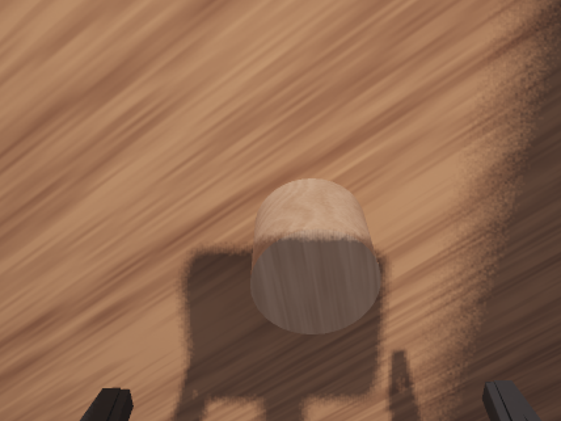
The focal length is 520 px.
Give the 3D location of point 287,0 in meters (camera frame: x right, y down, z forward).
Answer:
(0.002, -0.056, 0.138)

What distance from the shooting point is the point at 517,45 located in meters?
0.14

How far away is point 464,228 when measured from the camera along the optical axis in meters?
0.17

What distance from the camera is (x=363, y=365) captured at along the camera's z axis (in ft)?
0.67

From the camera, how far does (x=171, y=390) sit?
8.27 inches

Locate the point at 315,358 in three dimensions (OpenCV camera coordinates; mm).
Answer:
(14, 57, 203)

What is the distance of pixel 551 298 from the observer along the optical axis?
0.19 meters

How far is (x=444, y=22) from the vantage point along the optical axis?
0.14m

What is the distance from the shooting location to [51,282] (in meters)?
0.18

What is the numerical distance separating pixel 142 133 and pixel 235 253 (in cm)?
5.0

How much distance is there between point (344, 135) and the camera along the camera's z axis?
0.16 meters
